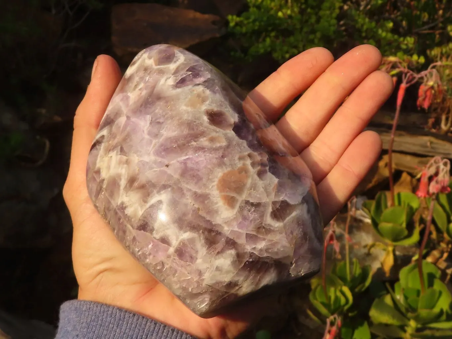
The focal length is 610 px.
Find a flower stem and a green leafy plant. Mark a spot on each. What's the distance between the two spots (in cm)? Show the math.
Flower stem: pixel (392, 141), depth ~ 48.4 cm
Green leafy plant: pixel (393, 222), depth ~ 50.1 cm
Difference in the image plane ~ 6.6 cm
Depth difference = 50.1 - 48.4 = 1.7 cm
Straight-line distance = sqrt(difference in the image plane**2 + depth difference**2) = sqrt(6.6**2 + 1.7**2) = 6.8 cm
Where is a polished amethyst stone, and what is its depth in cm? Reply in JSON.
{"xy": [202, 185], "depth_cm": 35.1}
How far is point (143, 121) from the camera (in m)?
0.370
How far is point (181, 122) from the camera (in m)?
0.362
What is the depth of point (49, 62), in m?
0.594
